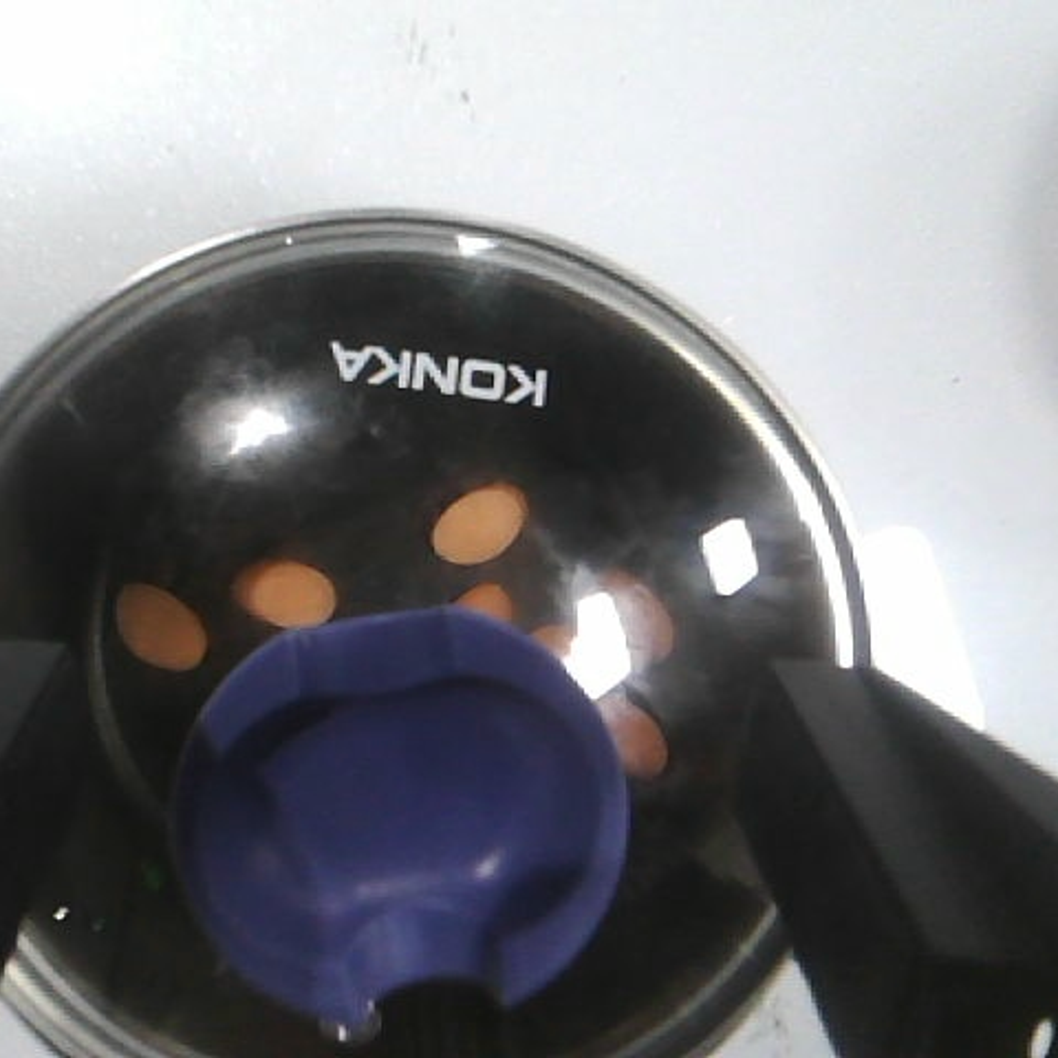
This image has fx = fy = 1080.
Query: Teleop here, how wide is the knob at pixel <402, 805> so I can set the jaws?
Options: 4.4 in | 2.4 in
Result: 2.4 in
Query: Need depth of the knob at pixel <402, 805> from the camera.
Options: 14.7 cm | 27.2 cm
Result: 14.7 cm
